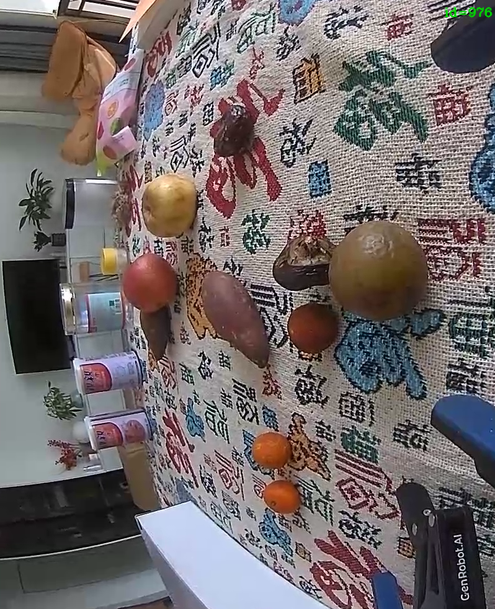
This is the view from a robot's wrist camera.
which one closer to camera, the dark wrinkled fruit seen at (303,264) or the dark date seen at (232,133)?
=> The dark wrinkled fruit
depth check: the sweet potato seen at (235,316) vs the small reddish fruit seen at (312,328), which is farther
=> The sweet potato
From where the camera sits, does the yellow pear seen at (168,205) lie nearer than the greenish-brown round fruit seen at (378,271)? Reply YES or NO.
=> NO
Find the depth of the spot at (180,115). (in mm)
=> Around 421 millimetres
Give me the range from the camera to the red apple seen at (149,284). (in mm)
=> Around 430 millimetres
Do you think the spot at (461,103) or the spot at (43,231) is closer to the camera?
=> The spot at (461,103)
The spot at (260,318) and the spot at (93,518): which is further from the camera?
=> The spot at (93,518)
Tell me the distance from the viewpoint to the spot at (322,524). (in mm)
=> Around 292 millimetres
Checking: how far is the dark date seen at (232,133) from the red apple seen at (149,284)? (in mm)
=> Around 209 millimetres
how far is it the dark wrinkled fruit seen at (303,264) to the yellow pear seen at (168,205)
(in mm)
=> Around 205 millimetres
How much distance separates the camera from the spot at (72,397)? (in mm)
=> Around 2927 millimetres
